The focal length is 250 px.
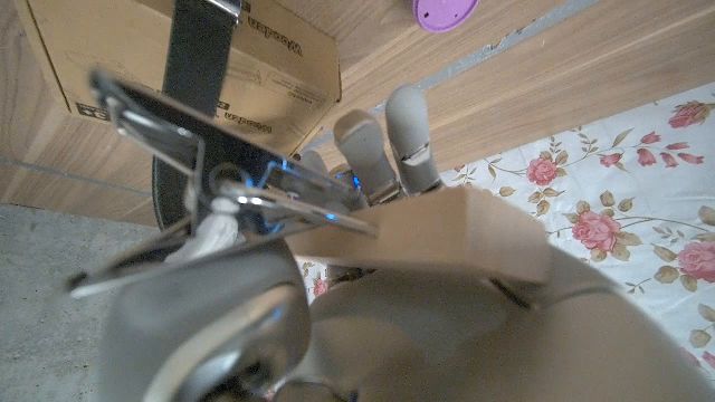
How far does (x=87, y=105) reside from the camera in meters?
0.215

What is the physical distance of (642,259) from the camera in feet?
1.202

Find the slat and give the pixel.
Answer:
(447, 229)

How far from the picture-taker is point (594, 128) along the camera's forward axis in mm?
432

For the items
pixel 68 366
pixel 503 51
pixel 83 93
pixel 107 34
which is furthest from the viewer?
pixel 68 366

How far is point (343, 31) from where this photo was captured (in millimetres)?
247

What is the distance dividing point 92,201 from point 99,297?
220mm

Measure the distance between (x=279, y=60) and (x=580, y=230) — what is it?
507 mm

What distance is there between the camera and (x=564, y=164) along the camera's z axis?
0.443 m

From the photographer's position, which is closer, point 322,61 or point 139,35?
point 139,35

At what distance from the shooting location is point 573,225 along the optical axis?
419mm

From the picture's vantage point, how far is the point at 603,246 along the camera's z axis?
392 millimetres

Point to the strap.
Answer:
(199, 50)

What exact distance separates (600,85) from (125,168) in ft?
2.473

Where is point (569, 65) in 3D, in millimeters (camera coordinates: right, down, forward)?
(274, -164, 313)

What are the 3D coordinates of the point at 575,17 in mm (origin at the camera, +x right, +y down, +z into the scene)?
(231, -180, 256)

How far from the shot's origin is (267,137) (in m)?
0.278

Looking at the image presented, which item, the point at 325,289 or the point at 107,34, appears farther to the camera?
the point at 325,289
